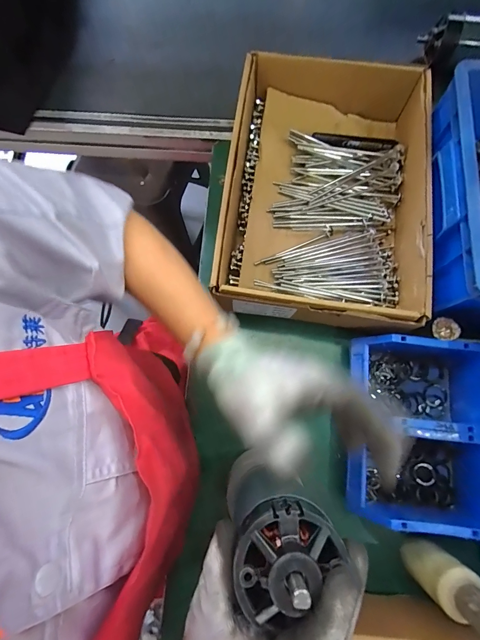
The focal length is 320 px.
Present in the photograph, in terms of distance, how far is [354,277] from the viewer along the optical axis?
45.0 cm

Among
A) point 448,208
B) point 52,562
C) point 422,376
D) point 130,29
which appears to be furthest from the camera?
point 130,29

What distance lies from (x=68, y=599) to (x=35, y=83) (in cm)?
72.4

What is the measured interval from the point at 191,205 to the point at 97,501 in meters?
1.173

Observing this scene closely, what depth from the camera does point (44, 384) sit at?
18.4cm

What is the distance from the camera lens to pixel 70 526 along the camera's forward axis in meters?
0.193

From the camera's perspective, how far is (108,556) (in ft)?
0.683

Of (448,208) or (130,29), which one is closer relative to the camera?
(448,208)

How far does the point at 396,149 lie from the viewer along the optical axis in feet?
1.584

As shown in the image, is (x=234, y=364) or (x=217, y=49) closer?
(x=234, y=364)

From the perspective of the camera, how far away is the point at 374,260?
0.461 metres

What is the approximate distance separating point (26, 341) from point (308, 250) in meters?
0.369

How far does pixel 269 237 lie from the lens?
0.456 metres

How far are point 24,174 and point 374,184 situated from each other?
44.4 cm

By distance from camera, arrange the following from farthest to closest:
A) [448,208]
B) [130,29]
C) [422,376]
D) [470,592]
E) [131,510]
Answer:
[130,29], [422,376], [448,208], [470,592], [131,510]

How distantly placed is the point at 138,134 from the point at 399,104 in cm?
42.3

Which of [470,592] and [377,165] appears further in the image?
[377,165]

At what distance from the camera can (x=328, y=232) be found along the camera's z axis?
1.520 feet

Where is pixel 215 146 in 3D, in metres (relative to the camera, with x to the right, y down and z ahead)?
(-0.042, -0.295, 0.550)

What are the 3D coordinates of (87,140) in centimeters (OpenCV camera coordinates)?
(-27.1, -31.8, 57.4)

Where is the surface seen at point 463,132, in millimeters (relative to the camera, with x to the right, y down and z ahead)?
(261, -219, 377)

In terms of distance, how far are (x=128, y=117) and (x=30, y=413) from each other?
0.559 m

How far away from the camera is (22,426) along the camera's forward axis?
0.561 feet
